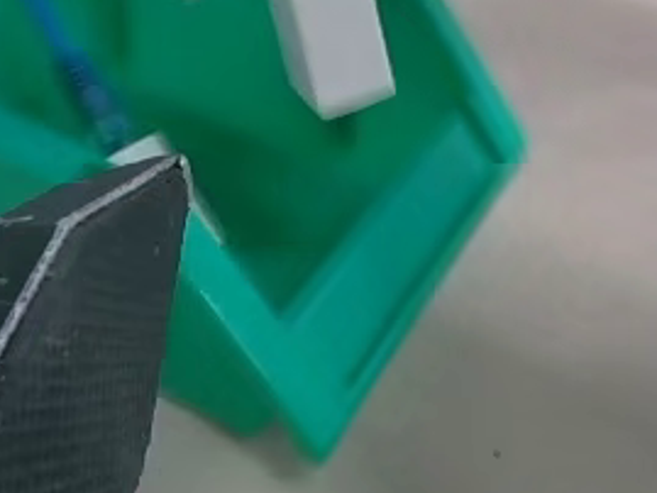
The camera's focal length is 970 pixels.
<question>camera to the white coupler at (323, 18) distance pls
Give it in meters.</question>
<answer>About 0.197 m from the camera.</answer>
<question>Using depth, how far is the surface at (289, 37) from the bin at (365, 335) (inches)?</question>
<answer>Roughly 2.7 in in a straight line.</answer>
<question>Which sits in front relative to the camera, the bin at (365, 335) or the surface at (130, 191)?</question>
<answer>The surface at (130, 191) is nearer.</answer>
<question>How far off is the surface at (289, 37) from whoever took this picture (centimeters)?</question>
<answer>It's about 20.9 cm away.</answer>
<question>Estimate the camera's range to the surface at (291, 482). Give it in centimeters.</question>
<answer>That's 22.6 cm.</answer>
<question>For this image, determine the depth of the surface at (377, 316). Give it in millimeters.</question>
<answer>The surface at (377, 316) sits about 221 mm away.</answer>
